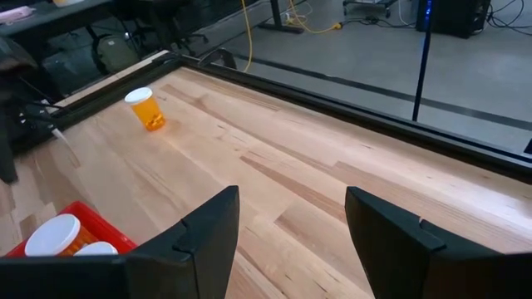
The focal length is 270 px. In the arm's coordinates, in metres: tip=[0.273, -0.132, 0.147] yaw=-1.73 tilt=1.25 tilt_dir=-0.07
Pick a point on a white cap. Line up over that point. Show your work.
White cap: at (54, 236)
Where the gripper would land: below the picture
Offset right in the picture ≈ -0.238 m
Offset up in the picture ≈ 0.066 m
Picture right, in the arm's axes = (cos(yaw), sin(yaw)) = (cos(-1.73), sin(-1.73)) = (-0.159, -0.987)
Picture up, in the arm's axes = (-sin(yaw), cos(yaw)) = (0.987, -0.159)
Move = offset right * picture right + offset up * picture up = -0.238 * (-0.159, -0.987) + 0.066 * (0.987, -0.159) = (0.103, 0.224) m
New position = tip + move = (0.273, -0.132) + (0.103, 0.224) = (0.376, 0.092) m
Distance to move = sqrt(0.103^2 + 0.224^2) = 0.247 m
Lined up to begin with (within 0.02 m)? 0.247 >= 0.02, so no
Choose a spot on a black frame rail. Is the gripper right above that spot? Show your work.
Black frame rail: at (480, 154)
Where the gripper would land: below the picture
Offset right in the picture ≈ 0.179 m
Offset up in the picture ≈ 0.142 m
Picture right, in the arm's axes = (cos(yaw), sin(yaw)) = (cos(-1.73), sin(-1.73)) = (-0.159, -0.987)
Picture up, in the arm's axes = (-sin(yaw), cos(yaw)) = (0.987, -0.159)
Move = offset right * picture right + offset up * picture up = 0.179 * (-0.159, -0.987) + 0.142 * (0.987, -0.159) = (0.112, -0.199) m
New position = tip + move = (0.273, -0.132) + (0.112, -0.199) = (0.385, -0.331) m
Distance to move = sqrt(0.112^2 + (-0.199)^2) = 0.228 m
Lined up (within 0.02 m)? 0.228 >= 0.02, so no
